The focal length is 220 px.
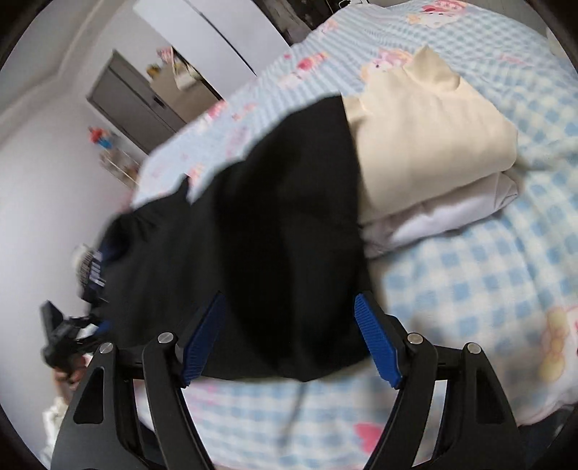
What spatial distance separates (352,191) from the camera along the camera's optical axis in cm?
16.9

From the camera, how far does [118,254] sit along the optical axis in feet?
1.608

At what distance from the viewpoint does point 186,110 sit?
197.6cm

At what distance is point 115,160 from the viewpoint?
89.28 inches

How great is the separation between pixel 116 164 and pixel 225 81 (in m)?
1.927

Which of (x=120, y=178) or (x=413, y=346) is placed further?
(x=120, y=178)

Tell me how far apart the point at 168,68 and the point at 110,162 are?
5.062ft

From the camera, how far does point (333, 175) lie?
0.170 m

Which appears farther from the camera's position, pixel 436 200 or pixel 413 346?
pixel 436 200

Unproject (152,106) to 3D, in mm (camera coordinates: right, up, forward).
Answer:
(-1804, 1755, 2182)

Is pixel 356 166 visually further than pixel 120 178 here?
No

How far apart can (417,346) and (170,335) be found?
0.092 metres

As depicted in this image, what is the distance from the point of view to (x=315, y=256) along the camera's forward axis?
6.70 inches

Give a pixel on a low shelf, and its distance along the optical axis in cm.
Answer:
[116,159], 227.8 cm

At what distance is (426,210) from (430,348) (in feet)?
0.501

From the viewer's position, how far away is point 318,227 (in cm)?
17.5

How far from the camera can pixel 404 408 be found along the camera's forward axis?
0.134 feet

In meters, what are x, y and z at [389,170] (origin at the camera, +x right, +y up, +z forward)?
(0.081, 0.053, 0.159)
